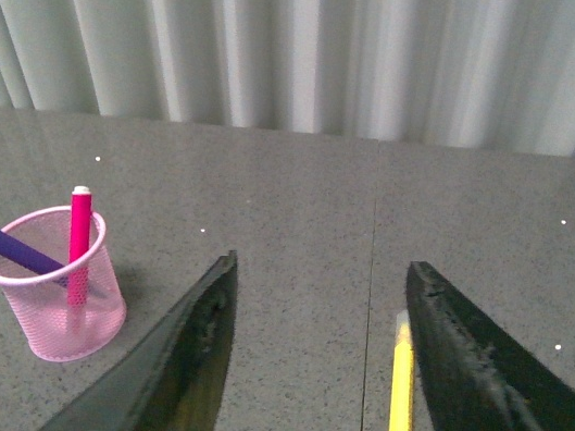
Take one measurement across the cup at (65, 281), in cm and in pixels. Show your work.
Real span ≈ 12.2 cm
Edge pixels: (24, 215), (105, 344)
Span in the image = √((105 − 24)² + (344 − 215)²) = 152 px
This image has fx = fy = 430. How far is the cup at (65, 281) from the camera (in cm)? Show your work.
Distance from the camera = focal length × real span ÷ span in the image = 430 × 12.2 ÷ 152 = 34.5 cm
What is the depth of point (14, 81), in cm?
77.4
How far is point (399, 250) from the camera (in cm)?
45.1
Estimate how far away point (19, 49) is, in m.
0.725
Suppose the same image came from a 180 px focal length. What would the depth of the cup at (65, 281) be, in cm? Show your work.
Distance from the camera = focal length × real span ÷ span in the image = 180 × 12.2 ÷ 152 = 14.4 cm
